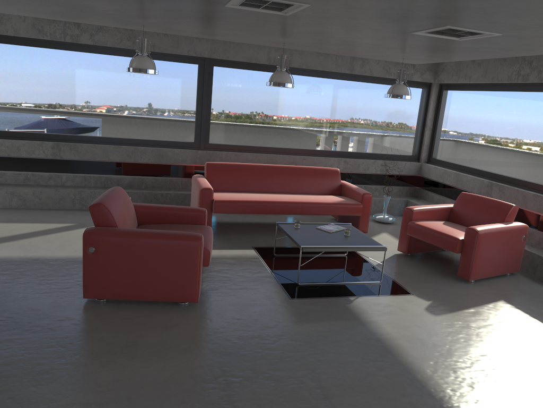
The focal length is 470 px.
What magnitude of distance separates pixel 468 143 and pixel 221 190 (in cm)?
432

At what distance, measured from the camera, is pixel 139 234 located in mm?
4121

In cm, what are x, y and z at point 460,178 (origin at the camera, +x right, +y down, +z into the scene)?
(320, -44, 796)

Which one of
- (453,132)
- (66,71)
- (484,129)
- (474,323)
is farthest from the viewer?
(453,132)

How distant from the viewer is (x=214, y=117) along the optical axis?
7919 mm

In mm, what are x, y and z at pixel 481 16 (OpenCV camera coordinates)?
(1536, -1372, 3443)

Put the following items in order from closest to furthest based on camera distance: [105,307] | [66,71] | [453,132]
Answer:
[105,307]
[66,71]
[453,132]

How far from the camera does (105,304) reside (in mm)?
4211

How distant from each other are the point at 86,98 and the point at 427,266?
561cm

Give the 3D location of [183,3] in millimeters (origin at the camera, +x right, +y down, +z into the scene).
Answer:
(-750, -1712, 4021)

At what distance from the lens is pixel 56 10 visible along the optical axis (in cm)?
516

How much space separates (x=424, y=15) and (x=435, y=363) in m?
2.71

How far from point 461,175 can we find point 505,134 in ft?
3.22

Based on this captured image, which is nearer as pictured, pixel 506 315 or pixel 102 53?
pixel 506 315

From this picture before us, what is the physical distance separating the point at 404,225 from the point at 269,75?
3500mm

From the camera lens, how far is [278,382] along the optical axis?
329 cm

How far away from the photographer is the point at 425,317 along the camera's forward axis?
178 inches

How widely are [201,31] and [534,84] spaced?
4697mm

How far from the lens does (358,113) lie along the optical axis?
8.61 metres

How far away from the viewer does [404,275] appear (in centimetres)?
562

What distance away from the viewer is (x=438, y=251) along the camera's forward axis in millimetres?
6764

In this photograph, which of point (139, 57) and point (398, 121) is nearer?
point (139, 57)

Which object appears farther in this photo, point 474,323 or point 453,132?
point 453,132
